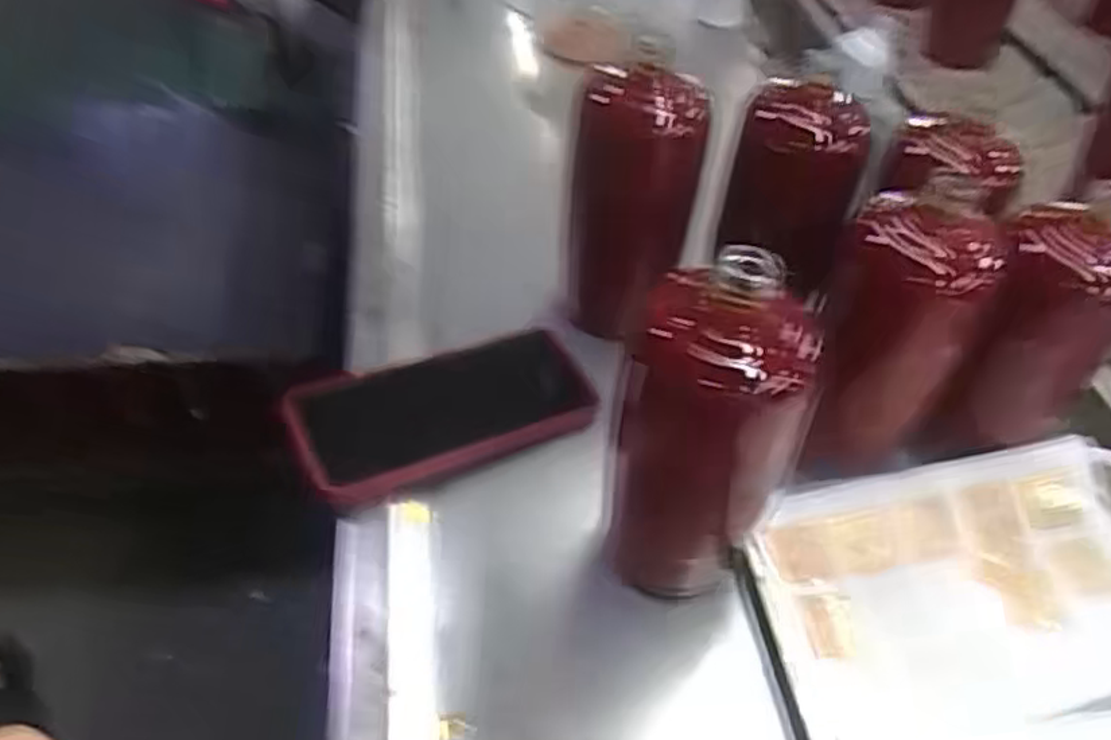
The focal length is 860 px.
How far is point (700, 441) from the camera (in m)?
0.365
